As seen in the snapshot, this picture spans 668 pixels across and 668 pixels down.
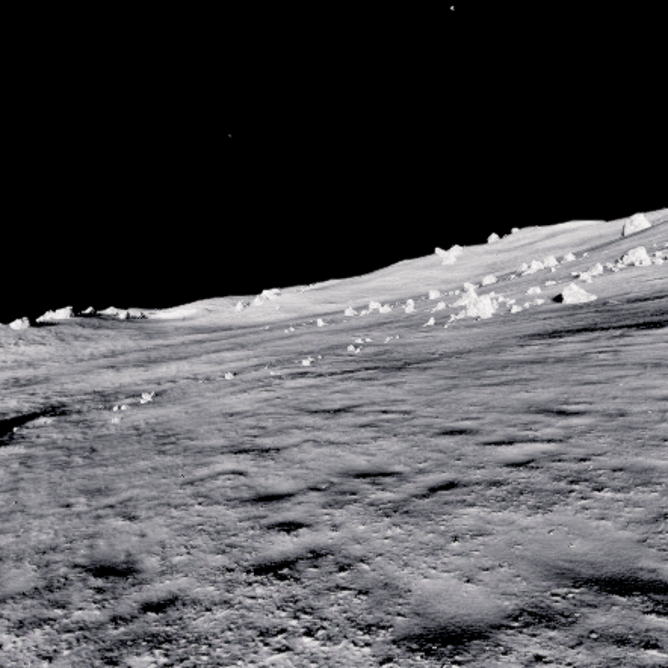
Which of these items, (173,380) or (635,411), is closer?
(635,411)

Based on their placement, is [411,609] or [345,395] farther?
[345,395]

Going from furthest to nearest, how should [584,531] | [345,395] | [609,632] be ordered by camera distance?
[345,395] → [584,531] → [609,632]

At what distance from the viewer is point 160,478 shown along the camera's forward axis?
989 cm

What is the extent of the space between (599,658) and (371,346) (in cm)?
2298

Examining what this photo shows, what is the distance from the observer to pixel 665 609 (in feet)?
14.4

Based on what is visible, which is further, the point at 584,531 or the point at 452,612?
the point at 584,531

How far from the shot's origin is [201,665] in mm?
4290

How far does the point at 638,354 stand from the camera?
564 inches

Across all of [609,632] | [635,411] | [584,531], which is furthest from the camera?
[635,411]

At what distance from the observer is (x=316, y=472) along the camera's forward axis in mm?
8771

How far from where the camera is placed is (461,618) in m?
4.52

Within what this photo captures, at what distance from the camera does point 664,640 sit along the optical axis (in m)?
4.06

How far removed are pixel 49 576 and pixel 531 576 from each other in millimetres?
5991

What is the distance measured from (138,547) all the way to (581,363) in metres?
12.4

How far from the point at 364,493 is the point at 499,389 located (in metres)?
6.48

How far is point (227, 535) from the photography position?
22.2 ft

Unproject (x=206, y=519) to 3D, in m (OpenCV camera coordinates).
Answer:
(-2.02, 2.88, 7.44)

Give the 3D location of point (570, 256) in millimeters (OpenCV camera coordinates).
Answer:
(27795, -9374, 61626)

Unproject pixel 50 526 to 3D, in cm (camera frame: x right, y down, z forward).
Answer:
(-506, 344, 818)

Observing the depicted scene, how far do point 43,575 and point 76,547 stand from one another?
0.72 metres

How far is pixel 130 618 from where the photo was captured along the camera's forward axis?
5115mm

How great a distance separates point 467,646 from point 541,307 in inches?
1218
